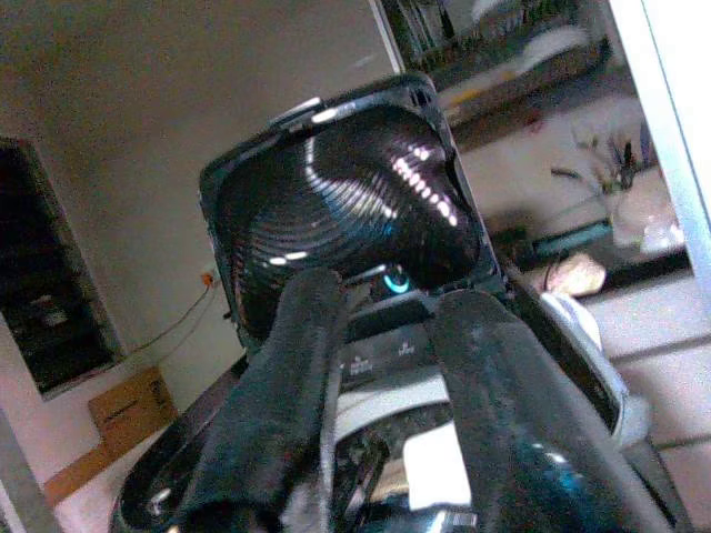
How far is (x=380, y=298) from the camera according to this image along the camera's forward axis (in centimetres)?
77.2

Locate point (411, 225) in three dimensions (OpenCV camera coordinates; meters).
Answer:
(0.091, -0.058, 0.732)

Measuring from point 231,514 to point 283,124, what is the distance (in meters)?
0.779

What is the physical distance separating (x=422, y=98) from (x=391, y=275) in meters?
0.293

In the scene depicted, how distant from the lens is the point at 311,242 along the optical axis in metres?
0.780

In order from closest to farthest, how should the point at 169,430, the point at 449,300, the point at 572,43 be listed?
the point at 449,300 < the point at 169,430 < the point at 572,43

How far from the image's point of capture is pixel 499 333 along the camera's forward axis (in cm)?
7.6

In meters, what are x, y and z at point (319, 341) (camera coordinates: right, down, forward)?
(-0.006, 0.014, 0.078)

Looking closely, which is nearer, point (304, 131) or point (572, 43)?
point (304, 131)

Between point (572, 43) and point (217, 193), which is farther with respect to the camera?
point (572, 43)

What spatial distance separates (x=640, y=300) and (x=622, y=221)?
0.590 metres

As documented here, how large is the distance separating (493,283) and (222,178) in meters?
0.532

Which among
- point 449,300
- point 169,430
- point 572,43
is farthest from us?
point 572,43

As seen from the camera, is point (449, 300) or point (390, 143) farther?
point (390, 143)

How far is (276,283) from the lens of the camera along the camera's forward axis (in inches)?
32.22

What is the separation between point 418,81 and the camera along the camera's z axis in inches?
28.45

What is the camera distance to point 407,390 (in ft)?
2.362

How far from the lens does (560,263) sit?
1.077 meters

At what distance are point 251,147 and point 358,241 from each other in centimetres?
26.8

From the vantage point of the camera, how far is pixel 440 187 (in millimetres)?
720

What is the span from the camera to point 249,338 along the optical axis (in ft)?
2.939

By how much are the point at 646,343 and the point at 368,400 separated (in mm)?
471

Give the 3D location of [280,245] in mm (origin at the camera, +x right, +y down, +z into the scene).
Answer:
(-135, -28, 804)
